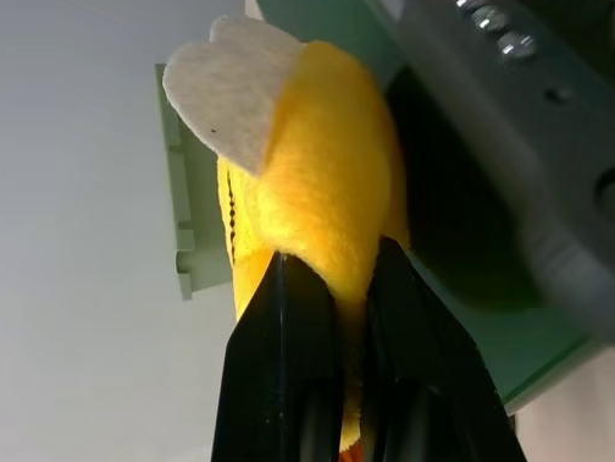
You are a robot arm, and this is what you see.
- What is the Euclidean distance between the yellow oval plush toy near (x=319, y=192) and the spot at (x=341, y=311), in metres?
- 0.018 metres
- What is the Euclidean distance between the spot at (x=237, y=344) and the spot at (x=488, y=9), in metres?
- 0.090 metres
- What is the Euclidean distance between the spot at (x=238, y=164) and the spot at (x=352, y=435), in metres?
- 0.047 metres
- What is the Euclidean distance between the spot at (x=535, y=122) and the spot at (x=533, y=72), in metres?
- 0.017 metres
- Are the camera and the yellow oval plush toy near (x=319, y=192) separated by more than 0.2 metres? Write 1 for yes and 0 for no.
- 0
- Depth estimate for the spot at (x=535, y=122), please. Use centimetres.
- 8.1 centimetres
